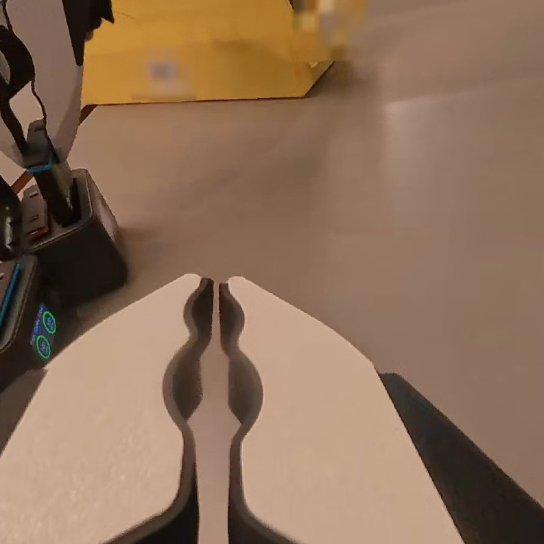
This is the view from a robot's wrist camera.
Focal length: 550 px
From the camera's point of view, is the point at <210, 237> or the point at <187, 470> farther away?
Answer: The point at <210, 237>
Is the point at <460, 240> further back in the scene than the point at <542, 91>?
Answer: Nope
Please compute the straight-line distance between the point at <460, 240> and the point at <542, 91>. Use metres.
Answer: ~0.138 m
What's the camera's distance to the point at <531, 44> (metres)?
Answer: ~0.405 m
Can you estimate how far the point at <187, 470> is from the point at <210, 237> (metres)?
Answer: ~0.278 m
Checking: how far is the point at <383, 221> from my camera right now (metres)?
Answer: ~0.312 m
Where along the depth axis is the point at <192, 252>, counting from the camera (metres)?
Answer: ~0.339 m
